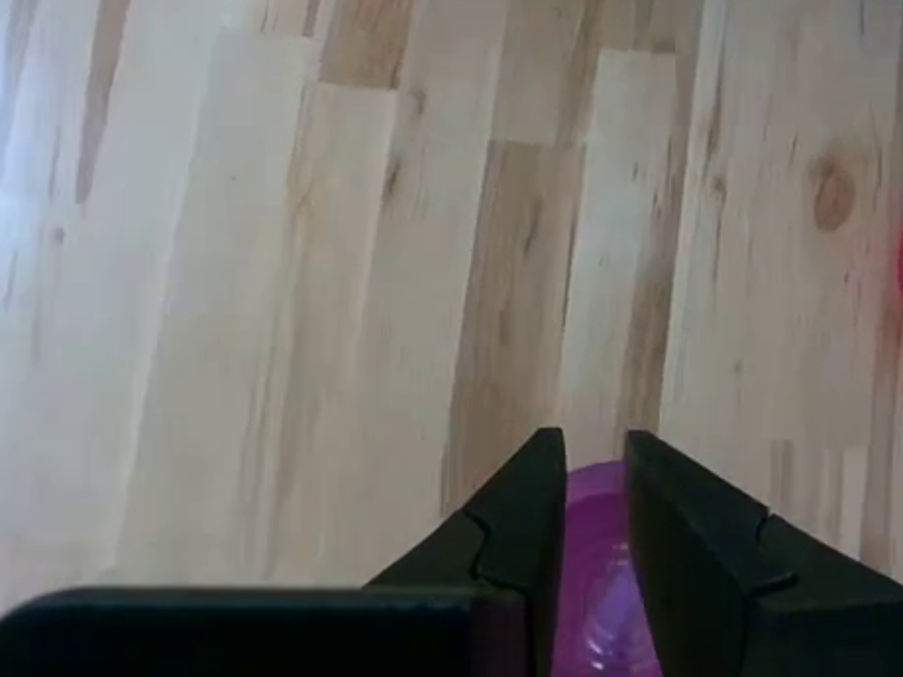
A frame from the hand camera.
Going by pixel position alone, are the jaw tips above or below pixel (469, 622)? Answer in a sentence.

In the shot, the jaw tips are above pixel (469, 622).

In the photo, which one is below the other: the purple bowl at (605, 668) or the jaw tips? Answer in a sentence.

In the photo, the purple bowl at (605, 668) is below the jaw tips.

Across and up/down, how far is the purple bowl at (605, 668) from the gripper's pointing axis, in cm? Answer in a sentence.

To center the purple bowl at (605, 668) on the tool axis, the gripper moves 1.7 centimetres to the right and 14.9 centimetres down.

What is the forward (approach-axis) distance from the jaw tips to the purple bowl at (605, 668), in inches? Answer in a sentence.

The purple bowl at (605, 668) lies ahead of the gripper tips, along the gripper axis, by 4.0 inches.

